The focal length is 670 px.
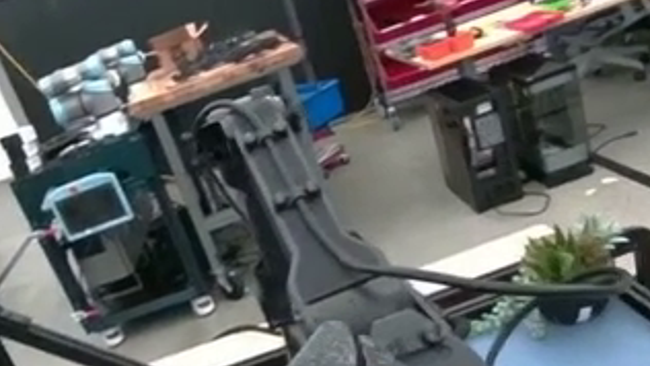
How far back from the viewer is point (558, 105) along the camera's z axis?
117.78 inches

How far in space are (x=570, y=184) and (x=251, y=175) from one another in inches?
108.71

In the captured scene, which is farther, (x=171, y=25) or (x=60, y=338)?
(x=171, y=25)

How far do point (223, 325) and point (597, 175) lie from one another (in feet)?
5.63

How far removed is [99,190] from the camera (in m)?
2.52

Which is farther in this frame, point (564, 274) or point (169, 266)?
point (169, 266)

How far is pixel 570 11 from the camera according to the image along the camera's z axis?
2.98 metres

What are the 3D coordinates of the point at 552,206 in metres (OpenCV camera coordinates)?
(0.935, 0.103, 2.833)

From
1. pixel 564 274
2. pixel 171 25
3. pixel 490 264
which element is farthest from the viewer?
pixel 171 25

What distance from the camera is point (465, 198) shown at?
3.10 metres

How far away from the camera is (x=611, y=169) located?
2977mm

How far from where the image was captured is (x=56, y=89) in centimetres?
252.1

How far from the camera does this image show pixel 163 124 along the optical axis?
2.72 metres

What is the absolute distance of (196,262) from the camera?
9.200 ft

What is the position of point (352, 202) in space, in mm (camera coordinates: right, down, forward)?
(138, 107, 3507)

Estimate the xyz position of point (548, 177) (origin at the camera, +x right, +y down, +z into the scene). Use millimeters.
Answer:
(981, -17, 3036)

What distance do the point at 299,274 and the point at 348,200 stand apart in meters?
3.17

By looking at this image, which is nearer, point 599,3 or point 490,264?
point 490,264

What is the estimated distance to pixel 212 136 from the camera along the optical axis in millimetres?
510

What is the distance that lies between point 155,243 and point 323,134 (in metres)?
1.62

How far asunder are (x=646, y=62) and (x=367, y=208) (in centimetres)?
191.1

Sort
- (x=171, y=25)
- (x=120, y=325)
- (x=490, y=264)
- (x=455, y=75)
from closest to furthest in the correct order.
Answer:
(x=490, y=264), (x=120, y=325), (x=455, y=75), (x=171, y=25)

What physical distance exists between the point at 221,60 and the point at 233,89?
20.2cm
